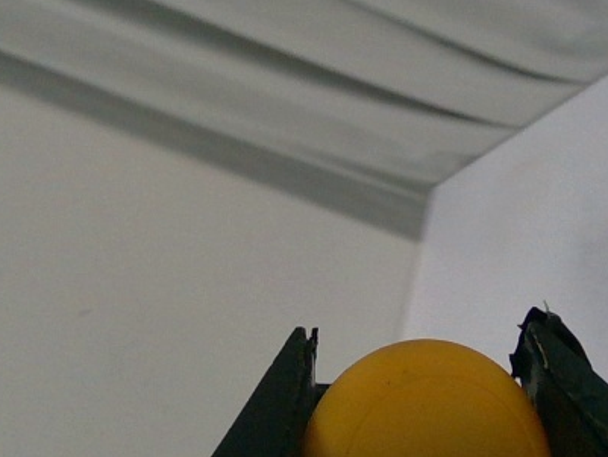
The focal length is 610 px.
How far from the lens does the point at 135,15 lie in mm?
638

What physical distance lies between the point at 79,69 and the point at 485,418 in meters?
0.82

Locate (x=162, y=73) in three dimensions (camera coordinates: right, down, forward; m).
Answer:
(-0.175, -0.193, 0.756)

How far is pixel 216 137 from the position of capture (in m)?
0.89

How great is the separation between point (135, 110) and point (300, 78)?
297mm

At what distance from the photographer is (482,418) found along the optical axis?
0.270ft

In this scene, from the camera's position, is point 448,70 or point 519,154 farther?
point 519,154

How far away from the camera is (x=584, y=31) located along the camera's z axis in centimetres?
51.4

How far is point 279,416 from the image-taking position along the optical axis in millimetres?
76

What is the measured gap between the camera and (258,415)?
0.251 ft

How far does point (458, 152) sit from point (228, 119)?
320 mm

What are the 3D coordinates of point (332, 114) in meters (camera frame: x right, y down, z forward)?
(0.037, -0.145, 0.761)

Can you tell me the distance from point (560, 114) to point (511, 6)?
179 mm

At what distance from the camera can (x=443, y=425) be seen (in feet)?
0.27

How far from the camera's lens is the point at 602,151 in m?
0.54

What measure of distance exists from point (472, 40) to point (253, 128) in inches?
14.98

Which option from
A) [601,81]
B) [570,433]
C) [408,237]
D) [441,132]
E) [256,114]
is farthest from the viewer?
[408,237]

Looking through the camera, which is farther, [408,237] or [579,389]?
[408,237]

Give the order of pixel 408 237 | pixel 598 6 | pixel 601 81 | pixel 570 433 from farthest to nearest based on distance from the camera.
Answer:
pixel 408 237 → pixel 601 81 → pixel 598 6 → pixel 570 433

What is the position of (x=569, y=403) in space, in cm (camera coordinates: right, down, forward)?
(3.4, 2.2, 7.6)

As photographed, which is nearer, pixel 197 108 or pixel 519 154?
pixel 519 154

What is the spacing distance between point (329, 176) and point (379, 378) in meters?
0.85

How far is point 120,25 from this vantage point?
2.171ft
